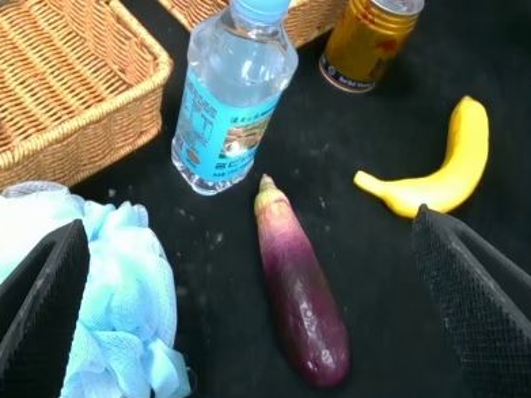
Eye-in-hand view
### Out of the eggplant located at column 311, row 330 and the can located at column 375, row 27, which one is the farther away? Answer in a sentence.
The more distant is the can.

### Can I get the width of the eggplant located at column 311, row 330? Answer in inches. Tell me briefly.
roughly 1.5 inches

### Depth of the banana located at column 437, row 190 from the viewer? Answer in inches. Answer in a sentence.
The camera is 14.8 inches from the banana located at column 437, row 190.

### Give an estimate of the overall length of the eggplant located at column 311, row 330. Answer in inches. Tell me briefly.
Best guess, 6.6 inches.

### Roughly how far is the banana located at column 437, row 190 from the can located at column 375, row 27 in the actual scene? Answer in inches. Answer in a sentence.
It's about 6.1 inches.

